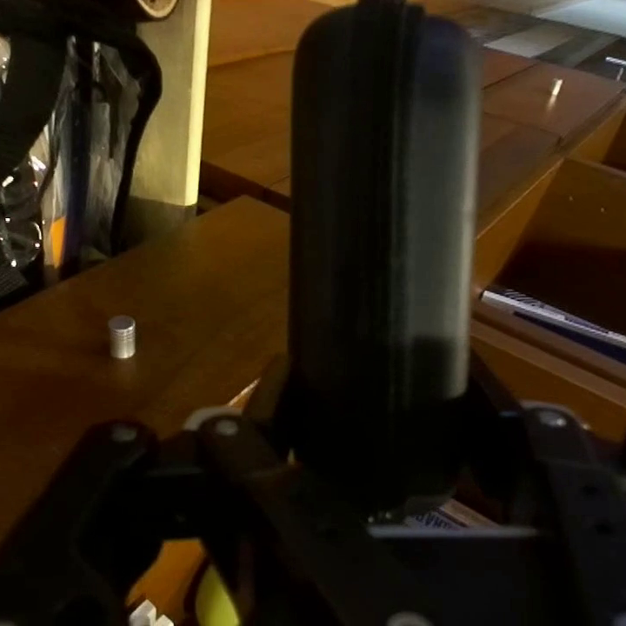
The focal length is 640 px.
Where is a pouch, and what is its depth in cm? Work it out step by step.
Pixel: (382, 216)
Endpoints: (289, 251), (471, 259)
Size in pixels = sqrt((471 - 289)^2 + (259 - 251)^2) = 182 px
Real size ≈ 4.0 cm
Distance from the camera = focal length * real size / size in pixels = 640 * 4.0 / 182 = 14.1 cm
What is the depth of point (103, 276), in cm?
34.1
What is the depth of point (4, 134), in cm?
30.1
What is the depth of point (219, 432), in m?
0.121
